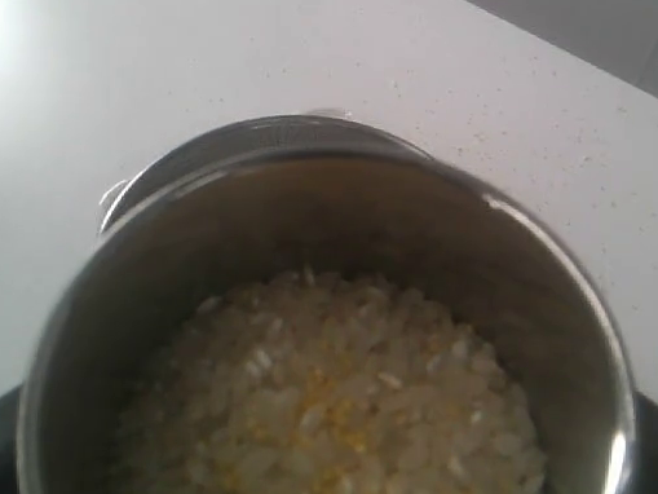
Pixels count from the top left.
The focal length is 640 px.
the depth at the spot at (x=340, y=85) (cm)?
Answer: 51.0 centimetres
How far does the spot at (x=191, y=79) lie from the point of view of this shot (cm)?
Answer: 52.0 centimetres
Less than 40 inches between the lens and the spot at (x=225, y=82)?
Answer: yes
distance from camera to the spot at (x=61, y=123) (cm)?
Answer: 49.2 centimetres
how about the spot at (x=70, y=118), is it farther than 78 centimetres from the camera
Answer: no
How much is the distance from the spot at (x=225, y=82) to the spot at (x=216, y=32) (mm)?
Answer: 67 millimetres
